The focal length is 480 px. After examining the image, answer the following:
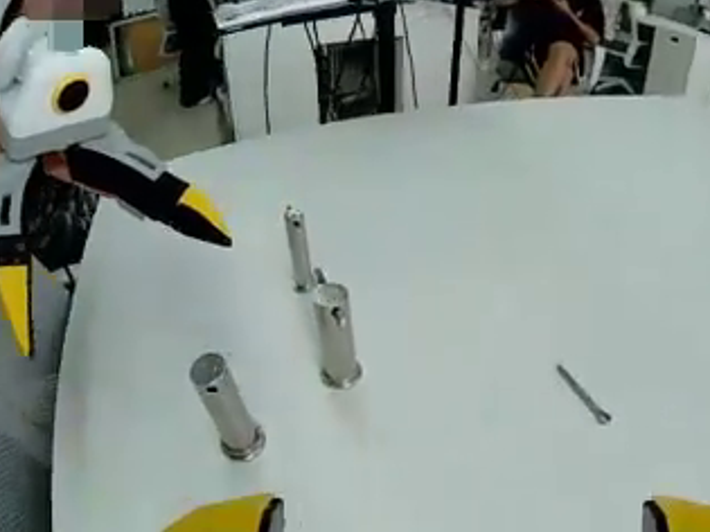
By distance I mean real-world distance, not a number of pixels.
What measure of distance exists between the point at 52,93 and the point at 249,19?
17.83 inches

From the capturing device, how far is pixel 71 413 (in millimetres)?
274

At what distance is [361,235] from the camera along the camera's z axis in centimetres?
41.6

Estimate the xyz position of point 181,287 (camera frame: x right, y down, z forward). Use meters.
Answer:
(-0.143, 0.016, 0.375)

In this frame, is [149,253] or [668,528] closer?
[668,528]

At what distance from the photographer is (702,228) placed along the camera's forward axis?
1.317 feet

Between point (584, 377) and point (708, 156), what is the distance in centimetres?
54.7

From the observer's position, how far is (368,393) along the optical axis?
27.6 centimetres

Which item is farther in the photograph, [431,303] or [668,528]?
[431,303]

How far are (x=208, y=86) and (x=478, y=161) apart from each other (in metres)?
3.434

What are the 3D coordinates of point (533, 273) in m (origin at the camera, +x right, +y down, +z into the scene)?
(0.139, 0.005, 0.357)

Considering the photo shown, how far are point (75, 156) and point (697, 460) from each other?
1.435 ft

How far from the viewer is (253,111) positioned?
6.847 feet

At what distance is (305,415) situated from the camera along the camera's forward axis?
0.266 metres

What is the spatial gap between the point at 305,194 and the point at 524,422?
1.053 feet

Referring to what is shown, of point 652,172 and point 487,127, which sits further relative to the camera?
point 487,127

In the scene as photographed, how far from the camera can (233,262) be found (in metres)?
0.397

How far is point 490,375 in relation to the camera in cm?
27.8

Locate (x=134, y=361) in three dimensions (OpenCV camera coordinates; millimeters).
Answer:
(-159, 64, 311)

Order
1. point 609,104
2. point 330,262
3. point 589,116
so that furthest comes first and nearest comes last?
point 609,104
point 589,116
point 330,262

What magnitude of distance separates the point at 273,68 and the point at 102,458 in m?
1.966

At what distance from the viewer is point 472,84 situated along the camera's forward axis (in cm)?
215.1

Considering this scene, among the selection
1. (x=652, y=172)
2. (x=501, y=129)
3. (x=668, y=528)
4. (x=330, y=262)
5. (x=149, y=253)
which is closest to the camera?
(x=668, y=528)
